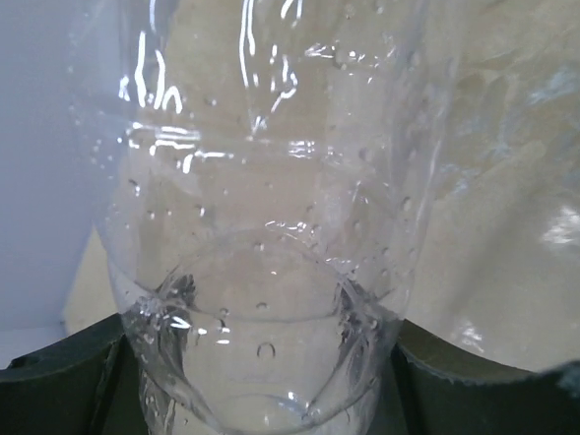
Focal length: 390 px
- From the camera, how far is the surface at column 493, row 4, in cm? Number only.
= 23.5
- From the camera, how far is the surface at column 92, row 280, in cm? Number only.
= 58.2
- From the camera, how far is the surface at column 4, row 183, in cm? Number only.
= 49.9
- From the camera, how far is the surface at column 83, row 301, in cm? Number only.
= 59.6
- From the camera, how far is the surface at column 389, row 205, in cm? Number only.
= 27.5
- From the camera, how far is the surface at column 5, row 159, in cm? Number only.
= 48.6
